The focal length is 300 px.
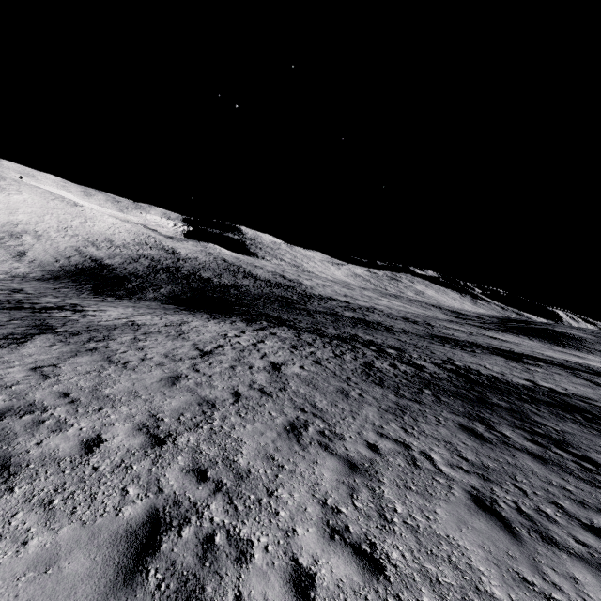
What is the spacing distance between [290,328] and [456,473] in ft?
71.3

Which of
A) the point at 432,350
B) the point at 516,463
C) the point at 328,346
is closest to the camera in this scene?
the point at 516,463

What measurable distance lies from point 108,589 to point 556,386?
21749mm

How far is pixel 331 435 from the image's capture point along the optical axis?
752 centimetres

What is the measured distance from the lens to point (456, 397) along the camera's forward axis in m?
12.8

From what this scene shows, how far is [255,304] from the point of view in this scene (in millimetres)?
48688

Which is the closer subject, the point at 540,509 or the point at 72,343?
the point at 540,509

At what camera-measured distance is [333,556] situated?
3.96 metres

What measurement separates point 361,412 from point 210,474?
18.3ft

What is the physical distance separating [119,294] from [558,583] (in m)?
55.9

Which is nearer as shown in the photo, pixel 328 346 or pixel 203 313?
pixel 328 346

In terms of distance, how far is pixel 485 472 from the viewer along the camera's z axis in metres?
7.02

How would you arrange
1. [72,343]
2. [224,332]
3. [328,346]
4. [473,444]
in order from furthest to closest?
1. [328,346]
2. [224,332]
3. [72,343]
4. [473,444]

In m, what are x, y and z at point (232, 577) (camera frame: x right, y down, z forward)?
(-0.77, 3.13, 3.40)

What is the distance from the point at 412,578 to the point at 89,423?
601 centimetres

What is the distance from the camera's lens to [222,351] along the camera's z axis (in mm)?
14211

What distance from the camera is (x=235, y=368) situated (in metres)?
11.7

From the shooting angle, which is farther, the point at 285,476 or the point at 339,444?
the point at 339,444

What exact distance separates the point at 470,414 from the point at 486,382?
6.32 metres

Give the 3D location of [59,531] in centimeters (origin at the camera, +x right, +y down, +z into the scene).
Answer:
(-282, 270, 352)

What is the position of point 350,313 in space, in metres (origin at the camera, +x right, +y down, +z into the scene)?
(8.54, 2.15, 51.06)

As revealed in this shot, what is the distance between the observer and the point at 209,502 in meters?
4.45

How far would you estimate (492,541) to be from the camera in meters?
4.81
